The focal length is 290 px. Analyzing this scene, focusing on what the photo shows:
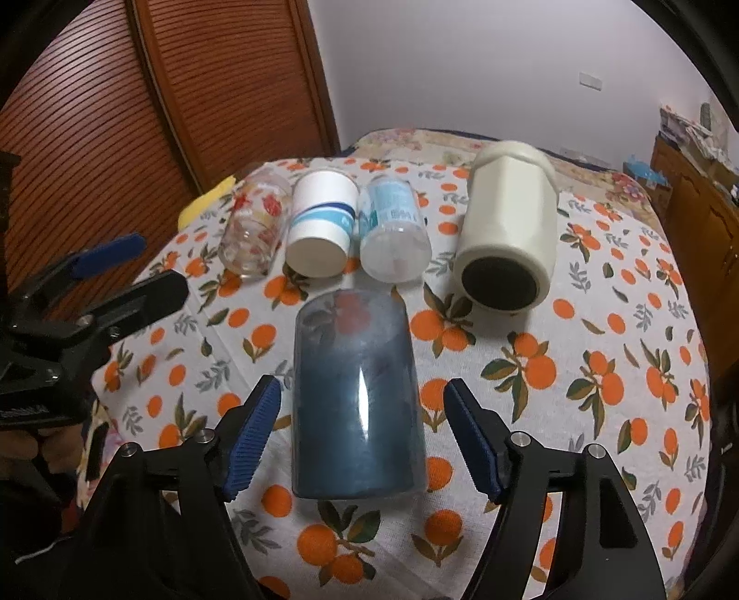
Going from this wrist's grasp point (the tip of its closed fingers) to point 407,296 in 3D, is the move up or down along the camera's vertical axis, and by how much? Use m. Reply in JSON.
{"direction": "up", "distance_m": 0.044}

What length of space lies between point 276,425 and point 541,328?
19.8cm

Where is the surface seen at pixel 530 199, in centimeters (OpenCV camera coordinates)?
(11.6, -7.3, 16.1)

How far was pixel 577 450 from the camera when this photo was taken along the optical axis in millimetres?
121

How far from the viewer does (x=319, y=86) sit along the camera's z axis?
1.010 m

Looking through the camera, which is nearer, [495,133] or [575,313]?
[575,313]

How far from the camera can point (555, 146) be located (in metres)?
1.437

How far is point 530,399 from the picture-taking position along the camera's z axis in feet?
0.495

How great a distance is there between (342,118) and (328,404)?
8.066 feet

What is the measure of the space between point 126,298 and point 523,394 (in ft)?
0.706

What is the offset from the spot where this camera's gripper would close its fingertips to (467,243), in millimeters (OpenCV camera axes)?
(64, -75, 37)

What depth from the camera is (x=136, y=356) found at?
222mm

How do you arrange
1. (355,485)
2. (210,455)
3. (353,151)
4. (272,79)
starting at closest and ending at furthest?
(210,455) < (355,485) < (272,79) < (353,151)

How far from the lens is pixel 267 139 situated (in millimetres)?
895

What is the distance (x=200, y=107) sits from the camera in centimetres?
59.9

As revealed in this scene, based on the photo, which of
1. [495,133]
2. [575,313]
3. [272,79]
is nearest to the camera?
[575,313]

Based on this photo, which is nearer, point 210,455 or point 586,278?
point 210,455

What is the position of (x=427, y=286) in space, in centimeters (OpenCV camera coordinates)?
(5.2, -1.5, 22.2)

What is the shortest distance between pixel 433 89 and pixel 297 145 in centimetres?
123.4

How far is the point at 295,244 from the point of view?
0.692ft

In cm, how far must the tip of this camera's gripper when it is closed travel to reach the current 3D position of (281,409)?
7.7

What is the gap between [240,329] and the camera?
22.2 cm

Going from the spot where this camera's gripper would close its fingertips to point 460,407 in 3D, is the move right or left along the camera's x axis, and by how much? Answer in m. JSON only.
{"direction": "right", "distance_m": 0.034}

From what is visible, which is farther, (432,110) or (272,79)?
(432,110)

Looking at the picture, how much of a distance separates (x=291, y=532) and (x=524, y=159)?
0.309 metres

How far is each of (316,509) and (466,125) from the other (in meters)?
2.219

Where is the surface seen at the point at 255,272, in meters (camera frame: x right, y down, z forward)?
(-0.103, -0.032, 0.259)
